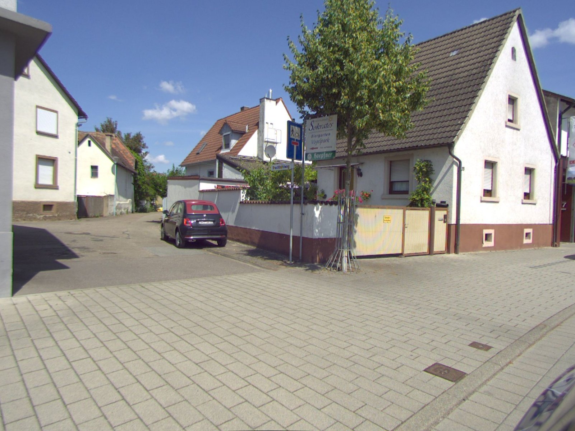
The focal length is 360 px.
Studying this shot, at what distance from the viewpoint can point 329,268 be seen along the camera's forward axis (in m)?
8.28

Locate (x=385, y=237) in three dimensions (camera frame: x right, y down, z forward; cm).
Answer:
(282, 62, 1054)

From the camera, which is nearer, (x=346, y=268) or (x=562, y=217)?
(x=346, y=268)

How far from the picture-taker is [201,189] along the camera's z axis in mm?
15943

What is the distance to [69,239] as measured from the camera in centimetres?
1160

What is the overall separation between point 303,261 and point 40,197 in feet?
57.6

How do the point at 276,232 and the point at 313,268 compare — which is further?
the point at 276,232

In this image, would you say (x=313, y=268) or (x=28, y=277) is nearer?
(x=28, y=277)

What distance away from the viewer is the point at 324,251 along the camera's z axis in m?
9.21

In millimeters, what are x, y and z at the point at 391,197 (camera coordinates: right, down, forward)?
(3919, -663, 13725)

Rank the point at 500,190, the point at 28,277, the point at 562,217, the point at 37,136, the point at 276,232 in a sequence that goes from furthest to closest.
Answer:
the point at 37,136 > the point at 562,217 > the point at 500,190 > the point at 276,232 > the point at 28,277

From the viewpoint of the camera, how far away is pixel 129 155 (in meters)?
38.4

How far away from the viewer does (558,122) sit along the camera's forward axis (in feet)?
54.6

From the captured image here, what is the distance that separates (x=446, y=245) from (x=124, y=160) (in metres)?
33.7

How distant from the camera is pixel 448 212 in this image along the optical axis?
12.0m

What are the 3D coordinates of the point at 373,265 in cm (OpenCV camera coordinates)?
(212, 120, 898)

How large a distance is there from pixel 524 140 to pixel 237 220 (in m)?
11.8

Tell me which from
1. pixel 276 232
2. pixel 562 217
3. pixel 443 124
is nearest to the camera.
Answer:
pixel 276 232

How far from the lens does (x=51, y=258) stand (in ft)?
26.4

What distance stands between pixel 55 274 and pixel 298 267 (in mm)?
4972

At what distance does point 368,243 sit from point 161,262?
18.3 feet

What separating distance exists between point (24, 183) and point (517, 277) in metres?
21.9

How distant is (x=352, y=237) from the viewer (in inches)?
389
